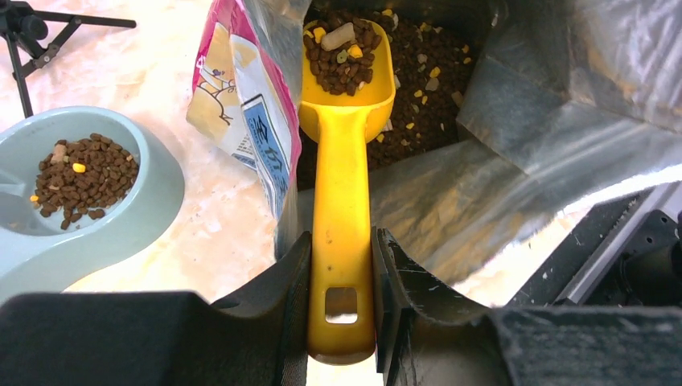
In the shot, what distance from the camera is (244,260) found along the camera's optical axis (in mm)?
334

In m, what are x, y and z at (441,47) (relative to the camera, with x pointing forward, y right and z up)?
(0.324, 0.089, 0.136)

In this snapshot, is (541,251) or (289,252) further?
(541,251)

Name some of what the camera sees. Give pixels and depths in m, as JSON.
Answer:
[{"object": "yellow scoop", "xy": [342, 185], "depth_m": 0.139}, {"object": "open cat food bag", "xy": [523, 137], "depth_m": 0.159}]

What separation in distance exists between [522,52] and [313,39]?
12.8 cm

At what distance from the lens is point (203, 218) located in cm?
34.6

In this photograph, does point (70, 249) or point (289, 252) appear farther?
point (70, 249)

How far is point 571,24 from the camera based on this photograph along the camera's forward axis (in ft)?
0.541

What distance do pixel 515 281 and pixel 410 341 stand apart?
0.349 m

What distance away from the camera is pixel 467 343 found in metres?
0.042

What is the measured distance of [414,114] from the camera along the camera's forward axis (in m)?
0.311

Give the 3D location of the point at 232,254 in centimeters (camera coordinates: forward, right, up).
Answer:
(33.5, -11.1, -5.9)

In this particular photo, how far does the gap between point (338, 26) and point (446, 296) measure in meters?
0.184

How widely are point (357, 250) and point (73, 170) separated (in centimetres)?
32.2

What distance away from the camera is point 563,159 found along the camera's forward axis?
0.135 meters

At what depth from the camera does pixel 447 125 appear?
31.5cm

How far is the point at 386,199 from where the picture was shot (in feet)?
0.663

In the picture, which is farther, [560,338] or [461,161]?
[461,161]
